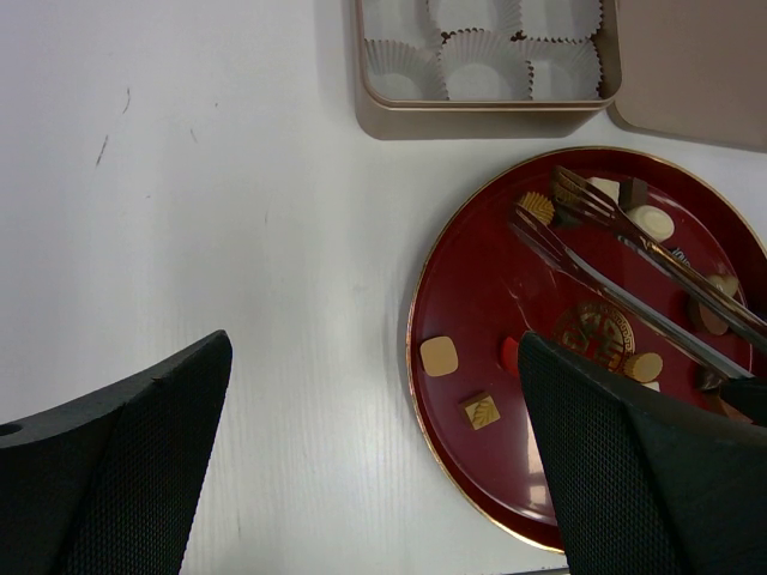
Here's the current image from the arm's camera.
Suppose the fingertips of the gripper sit at the origin. Along the camera axes, x right, y down, z forward, where is the lid, in centimetres?
(26.3, -21.2, 24.2)
What translation, in centimetres, carries the fingertip point onto the tan square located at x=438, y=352? Express it along the camera axes: x right, y down, z forward.
(4.2, 2.7, 19.0)
